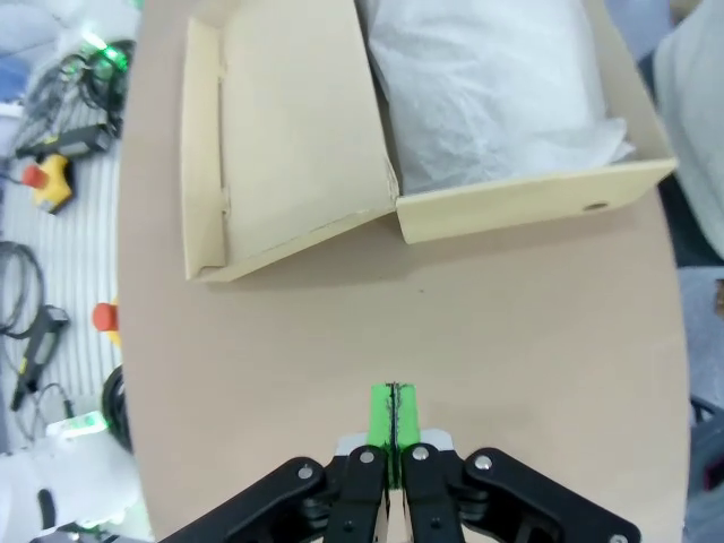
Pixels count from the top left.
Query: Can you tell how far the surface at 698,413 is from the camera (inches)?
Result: 35.5 in
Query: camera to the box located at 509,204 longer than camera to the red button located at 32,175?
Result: no
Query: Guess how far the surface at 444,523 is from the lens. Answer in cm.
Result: 7.6 cm
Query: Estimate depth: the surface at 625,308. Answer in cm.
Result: 32.4 cm
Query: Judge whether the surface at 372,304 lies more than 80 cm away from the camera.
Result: no
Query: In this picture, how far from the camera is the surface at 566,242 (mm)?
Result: 341 mm
